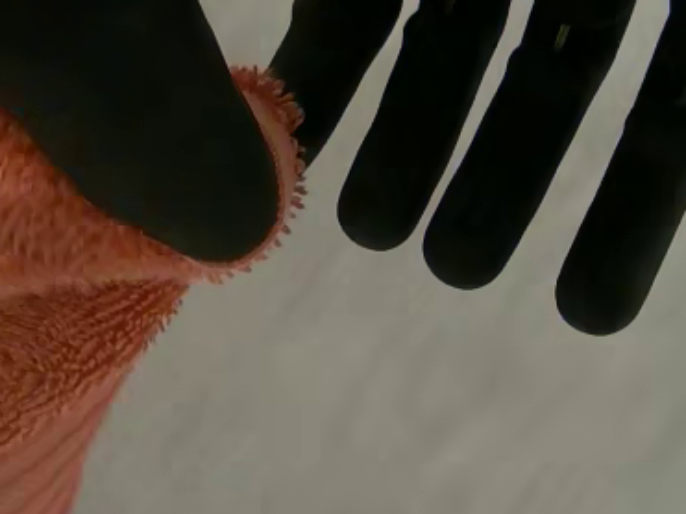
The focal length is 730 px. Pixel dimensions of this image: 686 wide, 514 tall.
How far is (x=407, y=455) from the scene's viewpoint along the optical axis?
51.5cm

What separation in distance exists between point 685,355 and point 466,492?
19.5 cm

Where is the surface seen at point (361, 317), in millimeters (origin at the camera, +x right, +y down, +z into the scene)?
(14, 44, 528)

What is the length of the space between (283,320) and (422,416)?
0.122m

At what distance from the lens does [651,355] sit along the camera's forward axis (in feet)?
1.750

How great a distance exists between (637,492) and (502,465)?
104mm

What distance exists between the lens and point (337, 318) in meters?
0.528

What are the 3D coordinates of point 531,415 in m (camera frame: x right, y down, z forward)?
(0.139, 0.116, 0.524)

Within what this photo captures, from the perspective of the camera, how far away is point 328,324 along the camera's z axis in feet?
1.729

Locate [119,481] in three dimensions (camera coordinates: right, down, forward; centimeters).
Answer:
(-15.5, 15.6, 50.2)

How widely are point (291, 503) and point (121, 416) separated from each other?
0.134 m

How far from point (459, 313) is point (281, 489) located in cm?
17.9

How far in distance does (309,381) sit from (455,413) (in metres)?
0.108

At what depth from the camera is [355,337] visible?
526 mm

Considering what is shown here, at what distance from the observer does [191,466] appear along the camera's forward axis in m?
0.506

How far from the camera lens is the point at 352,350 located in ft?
1.722

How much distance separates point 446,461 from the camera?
1.692 ft

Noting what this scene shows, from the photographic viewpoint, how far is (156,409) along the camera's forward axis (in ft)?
1.674
